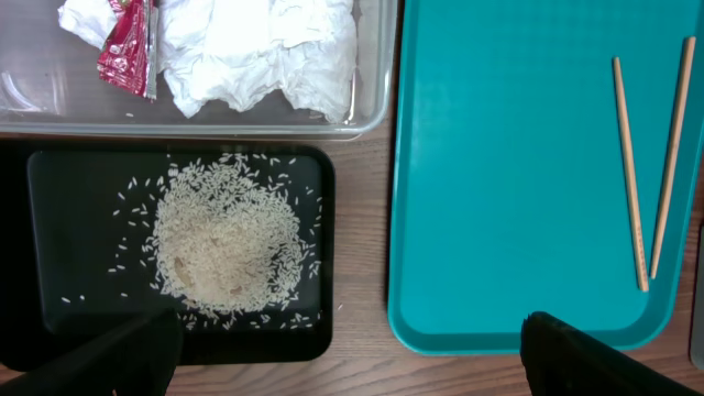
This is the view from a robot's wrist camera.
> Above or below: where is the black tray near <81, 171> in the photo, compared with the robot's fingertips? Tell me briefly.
The black tray near <81, 171> appears above the robot's fingertips in the photo.
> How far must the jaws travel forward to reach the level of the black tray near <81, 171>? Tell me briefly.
It's 8.4 inches.
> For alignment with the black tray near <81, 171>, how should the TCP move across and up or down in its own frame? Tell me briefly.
It's 9.2 inches left and 1.6 inches down.
